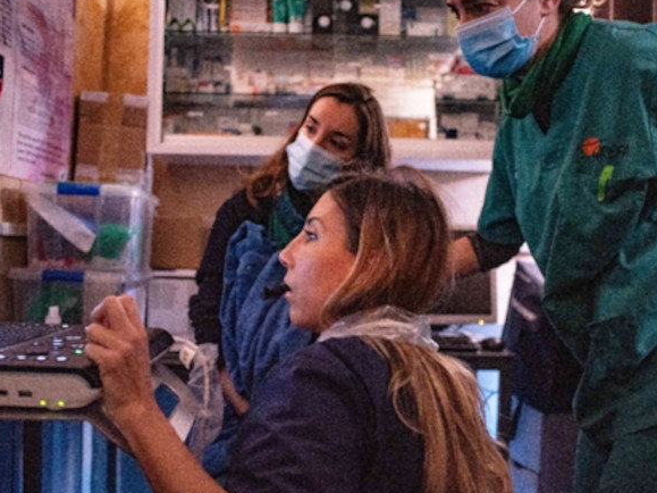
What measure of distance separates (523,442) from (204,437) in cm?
123

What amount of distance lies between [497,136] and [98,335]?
901 millimetres

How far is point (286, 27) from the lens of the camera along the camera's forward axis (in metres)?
2.39

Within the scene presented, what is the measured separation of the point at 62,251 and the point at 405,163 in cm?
114

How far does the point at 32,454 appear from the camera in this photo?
0.93 meters

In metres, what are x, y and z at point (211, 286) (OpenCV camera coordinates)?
(-0.26, 0.09, 1.43)

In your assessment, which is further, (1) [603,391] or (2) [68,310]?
(2) [68,310]

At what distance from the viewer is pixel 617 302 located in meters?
0.96

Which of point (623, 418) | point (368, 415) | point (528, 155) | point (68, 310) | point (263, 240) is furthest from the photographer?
point (68, 310)

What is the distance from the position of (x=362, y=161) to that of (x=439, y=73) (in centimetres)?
128

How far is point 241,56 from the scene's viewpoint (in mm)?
2487

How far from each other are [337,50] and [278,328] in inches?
62.7

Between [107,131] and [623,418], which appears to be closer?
[623,418]

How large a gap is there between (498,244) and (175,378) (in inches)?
28.5

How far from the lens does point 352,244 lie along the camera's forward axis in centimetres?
83

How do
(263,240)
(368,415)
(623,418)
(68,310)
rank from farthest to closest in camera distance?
(68,310), (263,240), (623,418), (368,415)

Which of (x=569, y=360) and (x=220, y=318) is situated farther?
(x=569, y=360)

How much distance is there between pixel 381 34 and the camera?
2433 millimetres

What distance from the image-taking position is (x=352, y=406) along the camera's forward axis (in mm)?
629

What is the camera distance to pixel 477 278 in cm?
211

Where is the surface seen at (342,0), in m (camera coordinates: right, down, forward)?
(0.05, -0.94, 2.41)

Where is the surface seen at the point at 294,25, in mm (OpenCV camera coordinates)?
(-129, -838, 2392)

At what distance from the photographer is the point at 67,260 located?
5.89 ft
